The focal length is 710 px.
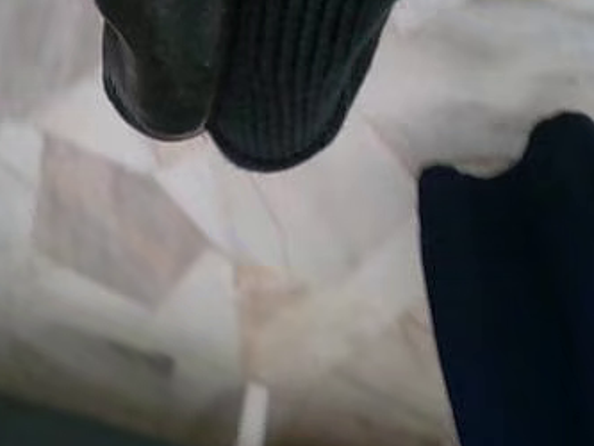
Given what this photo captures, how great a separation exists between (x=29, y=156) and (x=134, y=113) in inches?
37.93

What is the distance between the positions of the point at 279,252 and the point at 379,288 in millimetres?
154

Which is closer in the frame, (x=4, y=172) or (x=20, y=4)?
(x=20, y=4)

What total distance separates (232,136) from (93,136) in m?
0.904

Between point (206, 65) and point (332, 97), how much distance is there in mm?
14

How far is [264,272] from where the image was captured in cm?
107.2

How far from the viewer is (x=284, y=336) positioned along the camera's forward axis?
3.801ft

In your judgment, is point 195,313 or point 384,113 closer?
point 384,113

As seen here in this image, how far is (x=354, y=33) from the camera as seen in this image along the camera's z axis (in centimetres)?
6.7

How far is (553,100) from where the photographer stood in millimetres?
857

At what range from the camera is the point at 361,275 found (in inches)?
41.62

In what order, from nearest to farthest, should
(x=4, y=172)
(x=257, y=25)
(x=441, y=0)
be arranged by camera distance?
(x=257, y=25) < (x=441, y=0) < (x=4, y=172)

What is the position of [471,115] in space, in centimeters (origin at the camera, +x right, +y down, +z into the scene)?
(20.7, -13.1, 87.8)

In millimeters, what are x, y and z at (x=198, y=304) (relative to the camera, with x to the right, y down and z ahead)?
(-156, 126, 1133)

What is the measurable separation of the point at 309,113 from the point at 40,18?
0.858 meters

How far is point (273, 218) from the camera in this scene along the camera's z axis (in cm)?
100.4

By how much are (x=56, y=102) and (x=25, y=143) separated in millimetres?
91

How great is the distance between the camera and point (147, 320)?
1.168 m

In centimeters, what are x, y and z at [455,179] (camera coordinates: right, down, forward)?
(16.2, -4.7, 76.1)

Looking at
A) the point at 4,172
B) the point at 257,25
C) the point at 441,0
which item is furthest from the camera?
the point at 4,172

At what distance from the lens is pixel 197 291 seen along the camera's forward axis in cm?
111.5

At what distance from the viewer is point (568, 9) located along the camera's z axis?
78.3cm
